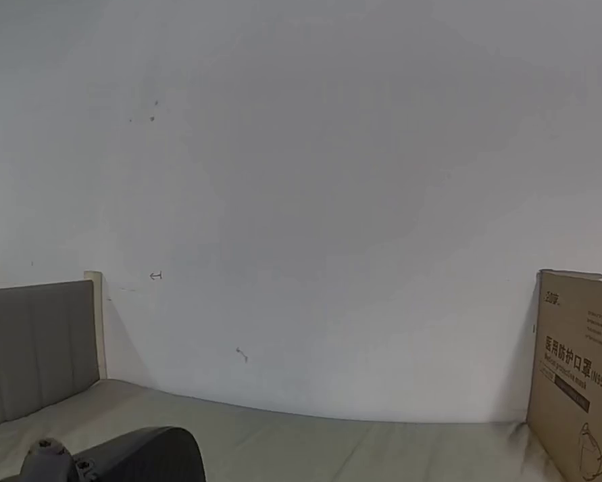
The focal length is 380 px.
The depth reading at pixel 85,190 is 1.42 meters.
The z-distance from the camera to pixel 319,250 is 1.18 meters.
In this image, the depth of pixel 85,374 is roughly 1.24 meters.
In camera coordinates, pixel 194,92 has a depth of 1.31 meters.
